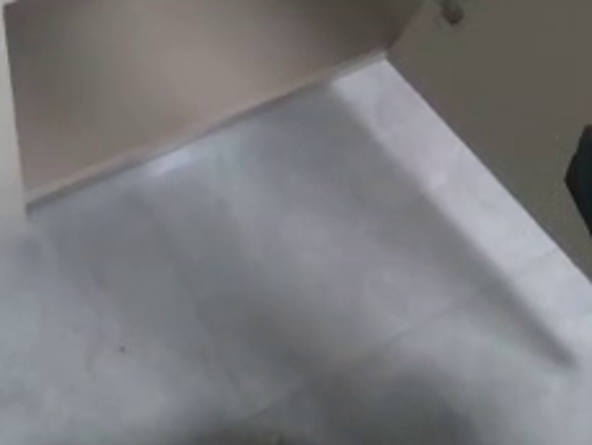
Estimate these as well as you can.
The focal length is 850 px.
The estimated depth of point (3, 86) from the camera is 46 centimetres.
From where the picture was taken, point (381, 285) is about 83 centimetres away.
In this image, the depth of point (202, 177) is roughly 81 centimetres.
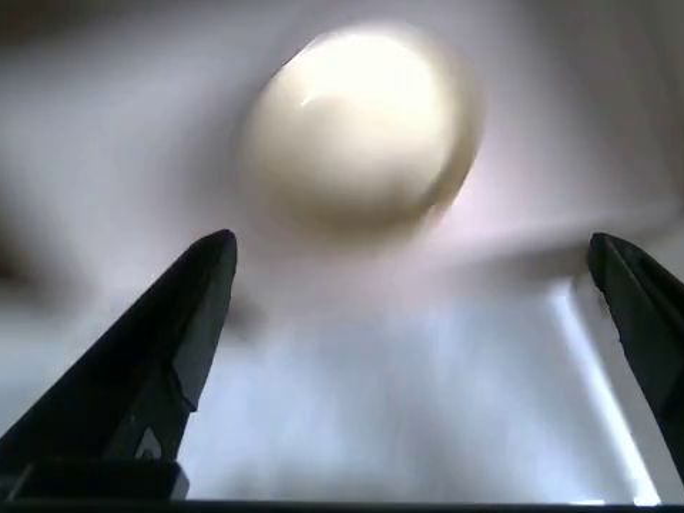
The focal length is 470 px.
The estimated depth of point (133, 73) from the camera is 37 centimetres.
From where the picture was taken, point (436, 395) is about 64 centimetres away.
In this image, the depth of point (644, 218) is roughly 26 centimetres.
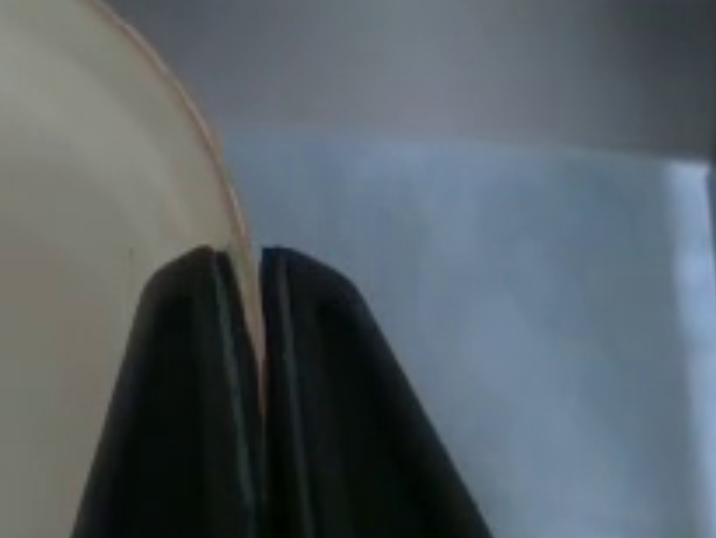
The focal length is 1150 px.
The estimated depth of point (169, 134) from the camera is 14 centimetres.
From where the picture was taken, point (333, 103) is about 79 centimetres away.
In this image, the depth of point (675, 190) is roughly 88 centimetres.
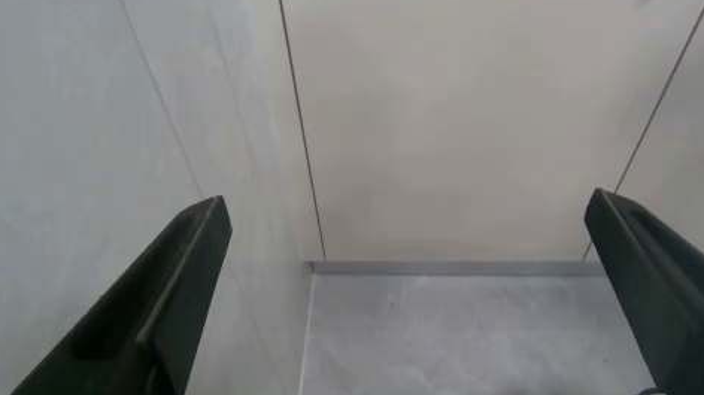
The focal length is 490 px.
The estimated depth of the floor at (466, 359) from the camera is 72 centimetres.
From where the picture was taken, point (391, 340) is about 75 centimetres away.
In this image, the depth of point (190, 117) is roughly 32 centimetres.
